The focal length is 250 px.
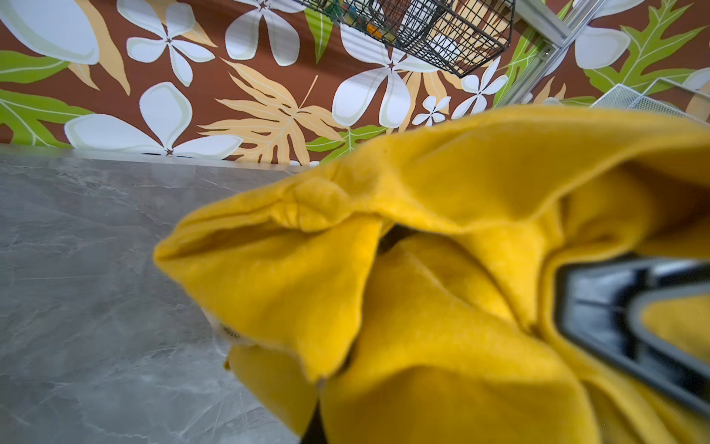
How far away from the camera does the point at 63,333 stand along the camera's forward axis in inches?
9.29

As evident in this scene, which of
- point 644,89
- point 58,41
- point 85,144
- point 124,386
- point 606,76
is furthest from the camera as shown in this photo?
point 606,76

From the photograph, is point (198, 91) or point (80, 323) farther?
point (198, 91)

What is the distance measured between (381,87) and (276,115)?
21.0cm

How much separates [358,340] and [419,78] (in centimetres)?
55.2

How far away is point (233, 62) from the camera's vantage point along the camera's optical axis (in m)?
0.367

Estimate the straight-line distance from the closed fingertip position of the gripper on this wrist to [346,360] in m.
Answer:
0.033

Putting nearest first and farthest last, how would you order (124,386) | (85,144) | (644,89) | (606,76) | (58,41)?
(124,386)
(58,41)
(85,144)
(644,89)
(606,76)

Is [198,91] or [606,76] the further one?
[606,76]

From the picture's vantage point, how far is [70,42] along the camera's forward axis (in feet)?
0.957

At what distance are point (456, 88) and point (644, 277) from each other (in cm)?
61.7

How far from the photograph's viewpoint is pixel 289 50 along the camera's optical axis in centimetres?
38.3

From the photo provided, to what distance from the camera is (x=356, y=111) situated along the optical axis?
51.2cm

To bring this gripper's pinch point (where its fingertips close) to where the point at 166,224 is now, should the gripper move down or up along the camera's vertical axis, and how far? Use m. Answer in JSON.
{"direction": "up", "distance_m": 0.045}

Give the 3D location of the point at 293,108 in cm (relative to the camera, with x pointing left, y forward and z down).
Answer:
(11.0, 45.6, -18.9)

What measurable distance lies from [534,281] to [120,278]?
1.248 ft

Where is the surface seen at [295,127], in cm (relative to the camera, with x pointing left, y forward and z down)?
(11.3, 48.7, -16.7)

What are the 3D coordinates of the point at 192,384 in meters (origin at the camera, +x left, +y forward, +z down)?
(0.163, 0.252, 0.156)

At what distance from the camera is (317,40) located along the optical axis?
0.388m

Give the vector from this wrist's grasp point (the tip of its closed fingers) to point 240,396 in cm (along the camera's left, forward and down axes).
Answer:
(11.8, 16.7, 12.3)

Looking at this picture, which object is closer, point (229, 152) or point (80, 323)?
point (80, 323)

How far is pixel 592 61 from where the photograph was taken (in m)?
0.526

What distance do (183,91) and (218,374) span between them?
36.6 centimetres

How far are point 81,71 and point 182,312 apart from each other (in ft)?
1.024

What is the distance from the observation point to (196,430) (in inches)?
9.19

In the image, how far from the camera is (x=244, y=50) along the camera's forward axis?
360mm

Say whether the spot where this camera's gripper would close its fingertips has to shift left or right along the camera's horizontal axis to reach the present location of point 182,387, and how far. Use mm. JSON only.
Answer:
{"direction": "left", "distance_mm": 169}
